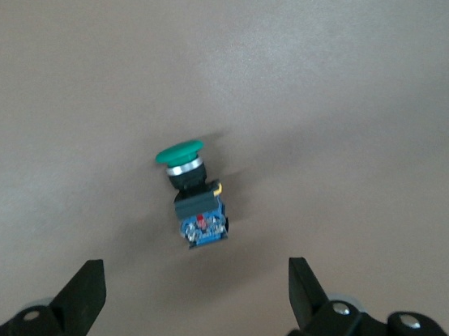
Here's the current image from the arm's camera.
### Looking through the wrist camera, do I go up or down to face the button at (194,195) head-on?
up

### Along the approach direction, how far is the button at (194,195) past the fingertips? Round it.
8 centimeters

